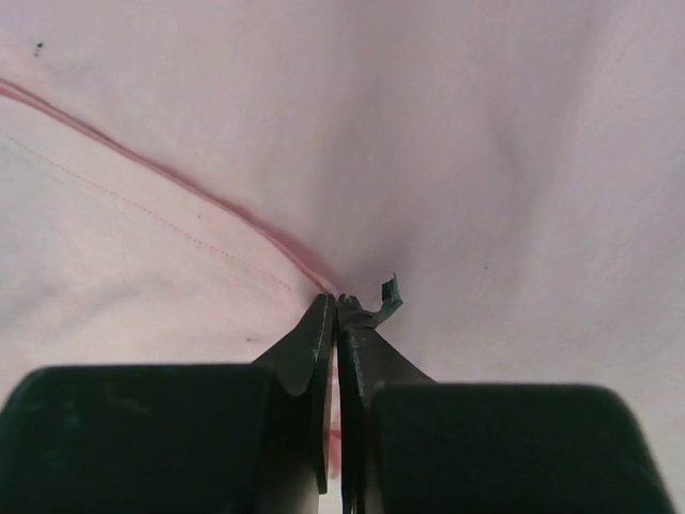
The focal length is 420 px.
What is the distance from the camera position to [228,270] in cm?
16.4

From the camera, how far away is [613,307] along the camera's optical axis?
13.8 centimetres

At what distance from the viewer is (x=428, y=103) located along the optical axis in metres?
0.127

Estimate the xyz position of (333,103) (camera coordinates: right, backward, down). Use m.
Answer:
(-0.003, -0.132, -0.048)

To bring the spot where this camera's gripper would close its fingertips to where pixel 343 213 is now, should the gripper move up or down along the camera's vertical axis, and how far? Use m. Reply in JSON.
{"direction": "up", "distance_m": 0.033}

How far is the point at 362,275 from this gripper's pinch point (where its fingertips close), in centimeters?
1.5

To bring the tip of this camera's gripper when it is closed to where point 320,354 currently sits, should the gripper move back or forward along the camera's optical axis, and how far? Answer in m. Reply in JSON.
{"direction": "back", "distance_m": 0.057}

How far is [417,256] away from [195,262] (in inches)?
3.42

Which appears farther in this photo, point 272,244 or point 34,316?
point 34,316

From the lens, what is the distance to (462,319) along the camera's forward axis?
15.1 cm

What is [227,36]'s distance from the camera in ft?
0.431

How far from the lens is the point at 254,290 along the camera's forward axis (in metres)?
0.165

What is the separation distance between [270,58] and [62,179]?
3.91 inches

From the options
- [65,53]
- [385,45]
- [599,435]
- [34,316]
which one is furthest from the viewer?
[34,316]

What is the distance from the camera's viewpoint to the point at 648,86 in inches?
4.47

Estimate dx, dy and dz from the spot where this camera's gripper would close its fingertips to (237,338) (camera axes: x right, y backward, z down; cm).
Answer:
(-4.2, -2.6, 1.7)

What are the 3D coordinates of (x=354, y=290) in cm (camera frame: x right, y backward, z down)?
(0.4, -15.5, 1.3)

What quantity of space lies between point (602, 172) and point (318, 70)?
0.299 ft

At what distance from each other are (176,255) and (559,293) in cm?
14.2

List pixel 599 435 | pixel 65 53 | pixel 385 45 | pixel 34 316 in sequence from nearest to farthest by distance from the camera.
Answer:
1. pixel 599 435
2. pixel 385 45
3. pixel 65 53
4. pixel 34 316

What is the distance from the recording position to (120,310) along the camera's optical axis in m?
0.183

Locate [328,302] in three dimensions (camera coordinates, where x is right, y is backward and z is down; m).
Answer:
(-0.005, -0.139, 0.015)

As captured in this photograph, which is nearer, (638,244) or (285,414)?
(285,414)

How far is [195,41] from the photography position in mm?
134

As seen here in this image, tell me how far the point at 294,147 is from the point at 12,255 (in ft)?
0.470

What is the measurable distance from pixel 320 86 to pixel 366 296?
74 mm
